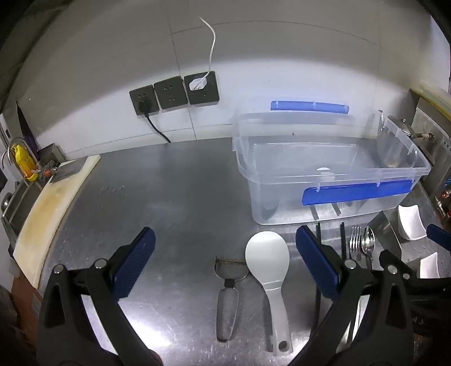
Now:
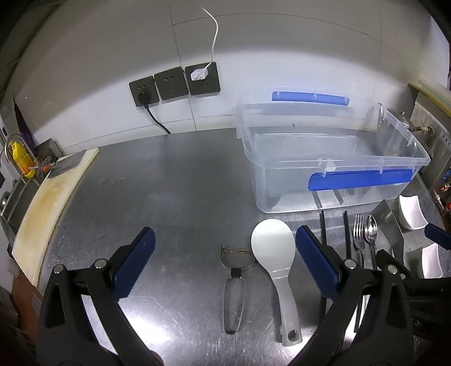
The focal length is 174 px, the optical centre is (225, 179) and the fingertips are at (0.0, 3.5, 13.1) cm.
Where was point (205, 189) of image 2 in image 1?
[202, 200]
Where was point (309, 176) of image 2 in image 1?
[303, 191]
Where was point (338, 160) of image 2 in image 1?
[333, 174]
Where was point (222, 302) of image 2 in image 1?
[215, 310]
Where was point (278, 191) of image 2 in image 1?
[274, 203]
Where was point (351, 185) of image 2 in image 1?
[346, 199]
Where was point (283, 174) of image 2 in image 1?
[278, 189]
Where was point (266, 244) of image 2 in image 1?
[260, 256]
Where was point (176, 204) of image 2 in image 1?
[174, 214]
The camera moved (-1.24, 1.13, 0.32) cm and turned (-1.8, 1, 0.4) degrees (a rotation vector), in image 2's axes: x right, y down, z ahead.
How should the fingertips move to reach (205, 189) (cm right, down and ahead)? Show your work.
In image 1: (202, 200)
Lens distortion: small
With the camera's turn undone = (202, 200) rotated by (1.8, -1, -0.4) degrees = (199, 195)
Parallax in x = 199 - 205 = -6 px, too small to triangulate
Estimated depth: about 35.9 cm
Right of the camera = (x - centre x) * depth / focal length = (205 - 225) * 35.9 / 174 = -4.1 cm
Down from the camera = (y - centre y) * depth / focal length = (189 - 179) * 35.9 / 174 = 2.1 cm
From the fingertips = (right, down, depth) - fingertips = (-4.1, 2.1, 35.9) - (0.0, 3.5, 13.1) = (-4.1, -1.4, 22.8) cm
Would closing now pinch that exact spot? no
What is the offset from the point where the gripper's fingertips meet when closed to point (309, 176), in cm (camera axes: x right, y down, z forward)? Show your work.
In image 1: (303, 191)
Lens distortion: too large to triangulate
Estimated depth: about 21.3 cm
Right of the camera: about 11.2 cm
Down from the camera: about -0.3 cm
From the fingertips = (right, down, depth) - fingertips = (11.2, -0.3, 21.3) - (0.0, 3.5, 13.1) = (11.2, -3.8, 8.2) cm
Would closing now pinch that exact spot? no
